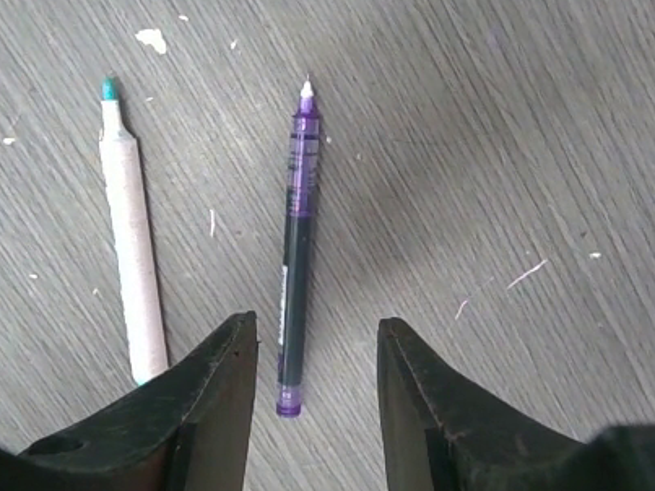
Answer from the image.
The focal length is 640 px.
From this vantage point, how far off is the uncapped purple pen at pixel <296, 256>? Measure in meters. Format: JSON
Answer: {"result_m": 0.224}
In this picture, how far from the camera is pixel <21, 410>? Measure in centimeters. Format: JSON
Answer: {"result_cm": 24.7}
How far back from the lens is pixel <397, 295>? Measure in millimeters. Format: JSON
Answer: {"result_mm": 233}
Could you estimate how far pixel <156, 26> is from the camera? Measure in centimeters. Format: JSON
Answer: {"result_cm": 21.4}
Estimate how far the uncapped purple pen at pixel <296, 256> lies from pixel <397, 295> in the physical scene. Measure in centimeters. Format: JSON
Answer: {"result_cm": 4.0}
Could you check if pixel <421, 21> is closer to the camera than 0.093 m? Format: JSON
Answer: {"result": false}
